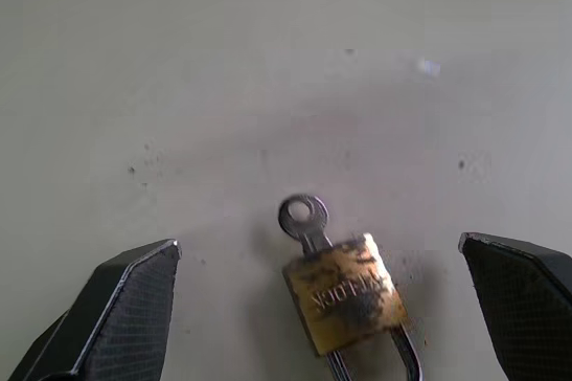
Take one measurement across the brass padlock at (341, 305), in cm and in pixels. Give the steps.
Actual size ≈ 2.3 cm
Endpoints: (303, 322), (392, 284)
Size in the image = sqrt((392 - 303)^2 + (322 - 284)^2) = 97 px
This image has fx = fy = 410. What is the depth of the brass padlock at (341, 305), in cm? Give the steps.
Depth = focal length * actual size / size in the image = 410 * 2.3 / 97 = 9.7 cm
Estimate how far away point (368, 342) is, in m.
0.099
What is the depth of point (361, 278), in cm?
9.6
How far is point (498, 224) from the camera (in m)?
0.114
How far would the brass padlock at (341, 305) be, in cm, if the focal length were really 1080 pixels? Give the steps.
Depth = focal length * actual size / size in the image = 1080 * 2.3 / 97 = 25.6 cm
